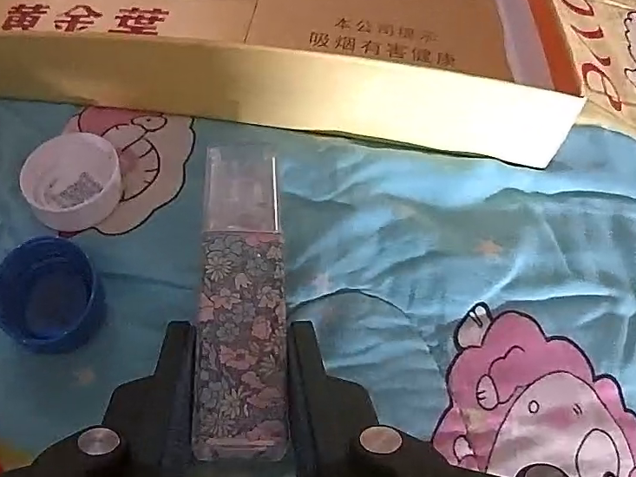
Moving the colourful cartoon cloth at column 599, row 316 which way, right or left, would make it more off-centre in the picture? Right
To shove the white cap at column 68, row 179 toward the middle of the image, which side of it do you press on, right or left? Left
If this image were displayed normally, would the part of the colourful cartoon cloth at column 599, row 316 show up on the right or left half? Right
